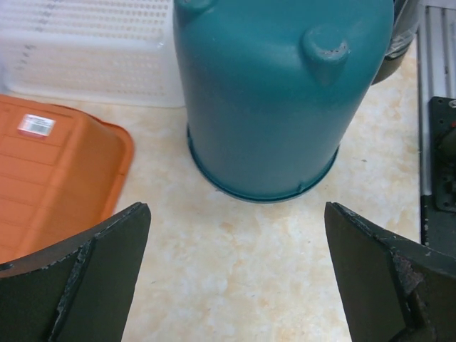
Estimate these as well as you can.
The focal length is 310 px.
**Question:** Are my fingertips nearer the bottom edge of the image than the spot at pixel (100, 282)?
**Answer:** No.

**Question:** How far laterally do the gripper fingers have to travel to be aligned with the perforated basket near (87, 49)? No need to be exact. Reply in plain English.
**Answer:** The sideways correction needed to align the end effector with the perforated basket near (87, 49) is 223 mm to the left.

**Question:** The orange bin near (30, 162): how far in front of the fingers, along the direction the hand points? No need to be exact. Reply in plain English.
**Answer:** The along-axis distance from the fingertips to the orange bin near (30, 162) works out to 169 mm.

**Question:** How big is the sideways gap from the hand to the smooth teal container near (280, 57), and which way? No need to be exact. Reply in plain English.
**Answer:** Compared with the fingertips, the smooth teal container near (280, 57) sits off to the side by 33 mm to the right.

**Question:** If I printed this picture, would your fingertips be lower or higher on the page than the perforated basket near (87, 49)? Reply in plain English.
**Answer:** The fingertips are lower in the picture.

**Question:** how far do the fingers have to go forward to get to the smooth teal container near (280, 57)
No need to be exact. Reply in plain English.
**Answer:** The approach depth from the fingertips to the smooth teal container near (280, 57) is about 131 mm.

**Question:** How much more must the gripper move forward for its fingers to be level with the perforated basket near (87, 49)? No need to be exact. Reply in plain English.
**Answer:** Along the gripper's pointing direction, the perforated basket near (87, 49) lies ahead of the fingertips by 352 mm.

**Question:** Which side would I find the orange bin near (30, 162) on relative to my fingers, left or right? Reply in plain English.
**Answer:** The side of the gripper that the orange bin near (30, 162) is on is the left.

